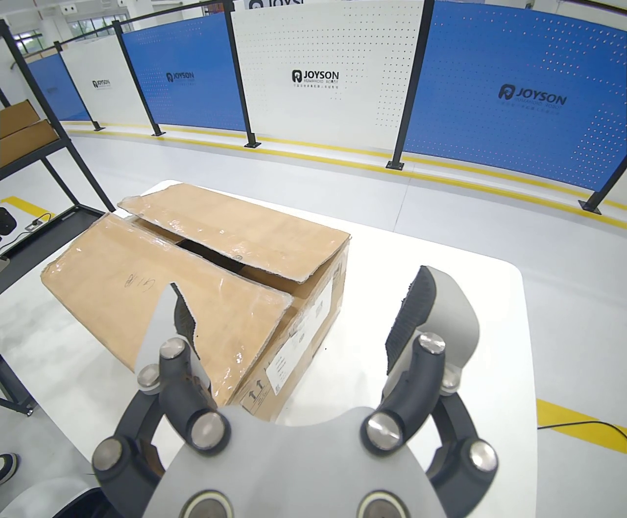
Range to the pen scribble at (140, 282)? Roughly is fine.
0.24 m, roughly.
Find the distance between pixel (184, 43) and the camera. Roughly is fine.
The camera is 2.04 m from pixel (184, 43).
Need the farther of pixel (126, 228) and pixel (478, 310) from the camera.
pixel (478, 310)
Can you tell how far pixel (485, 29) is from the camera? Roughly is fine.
Looks like 1.27 m.
